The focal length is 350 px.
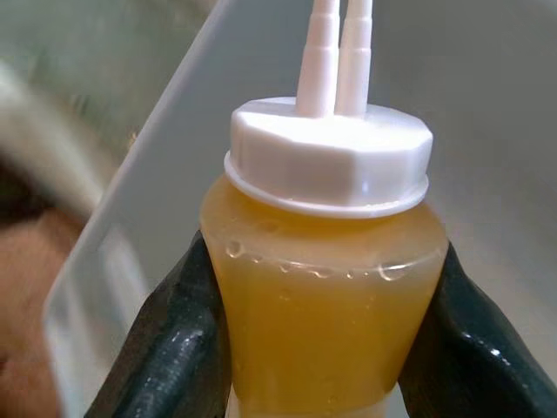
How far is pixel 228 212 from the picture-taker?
0.205 feet

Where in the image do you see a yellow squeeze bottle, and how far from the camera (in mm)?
(324, 287), 55 mm

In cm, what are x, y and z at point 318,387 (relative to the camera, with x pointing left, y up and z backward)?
(-0.8, -3.3, -6.4)

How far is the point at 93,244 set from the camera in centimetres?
20.9

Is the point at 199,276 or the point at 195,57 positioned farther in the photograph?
the point at 195,57

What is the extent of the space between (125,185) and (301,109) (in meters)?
0.15

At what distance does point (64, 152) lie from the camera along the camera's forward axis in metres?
0.42

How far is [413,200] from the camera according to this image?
0.07 meters

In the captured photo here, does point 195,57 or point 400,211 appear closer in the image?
point 400,211

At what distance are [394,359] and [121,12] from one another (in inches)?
16.87

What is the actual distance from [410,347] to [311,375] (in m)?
0.02

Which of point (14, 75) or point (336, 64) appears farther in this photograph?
point (14, 75)

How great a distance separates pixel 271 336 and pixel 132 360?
2.2cm

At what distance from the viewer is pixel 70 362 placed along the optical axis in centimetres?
22.2

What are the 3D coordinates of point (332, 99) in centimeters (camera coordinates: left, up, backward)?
(-1.0, 1.9, -6.1)

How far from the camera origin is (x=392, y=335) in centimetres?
6.1

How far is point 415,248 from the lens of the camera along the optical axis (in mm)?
61

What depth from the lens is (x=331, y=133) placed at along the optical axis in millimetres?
57
